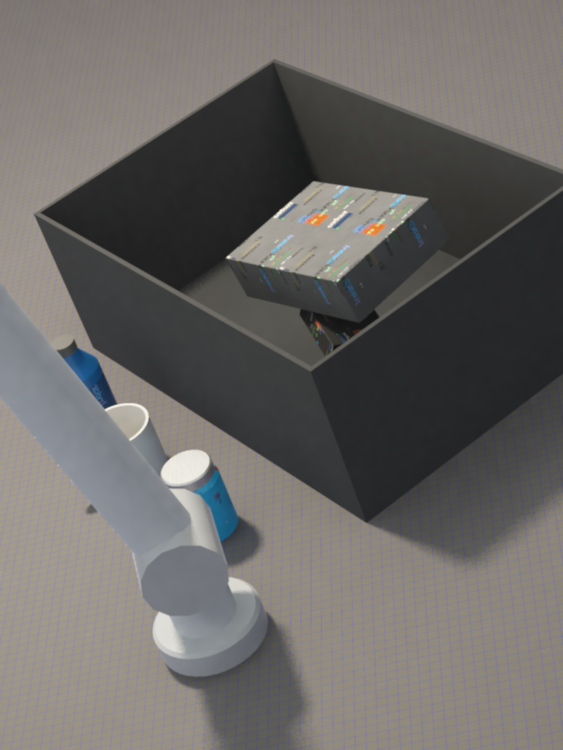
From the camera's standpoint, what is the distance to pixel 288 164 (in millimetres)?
2805

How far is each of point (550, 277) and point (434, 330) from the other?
0.556 ft

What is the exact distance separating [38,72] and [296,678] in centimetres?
161.8

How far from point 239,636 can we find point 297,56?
131.9 centimetres

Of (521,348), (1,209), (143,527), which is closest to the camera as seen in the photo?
(143,527)

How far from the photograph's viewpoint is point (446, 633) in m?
2.10

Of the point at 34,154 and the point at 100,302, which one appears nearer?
the point at 100,302

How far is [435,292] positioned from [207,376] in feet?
1.11

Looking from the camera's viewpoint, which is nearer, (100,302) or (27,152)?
(100,302)

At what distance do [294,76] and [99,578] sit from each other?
0.76 m

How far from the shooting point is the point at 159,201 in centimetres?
270.0

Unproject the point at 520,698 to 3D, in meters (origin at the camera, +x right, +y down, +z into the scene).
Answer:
(0.234, 0.317, 2.004)

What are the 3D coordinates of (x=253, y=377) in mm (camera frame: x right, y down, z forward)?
(-32, 3, 2302)

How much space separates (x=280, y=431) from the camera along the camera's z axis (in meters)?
2.33

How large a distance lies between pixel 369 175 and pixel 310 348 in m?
0.28

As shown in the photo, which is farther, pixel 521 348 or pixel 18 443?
pixel 18 443

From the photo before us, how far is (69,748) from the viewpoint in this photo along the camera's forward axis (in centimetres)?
213.8

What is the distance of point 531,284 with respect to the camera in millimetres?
2303

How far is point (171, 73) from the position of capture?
10.803 ft

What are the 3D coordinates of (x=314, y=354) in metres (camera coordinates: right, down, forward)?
(0.042, -0.025, 2.557)

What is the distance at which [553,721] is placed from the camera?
1.97 m

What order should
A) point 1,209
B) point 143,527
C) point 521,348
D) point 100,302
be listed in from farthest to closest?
point 1,209, point 100,302, point 521,348, point 143,527

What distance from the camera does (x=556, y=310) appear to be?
2341 millimetres
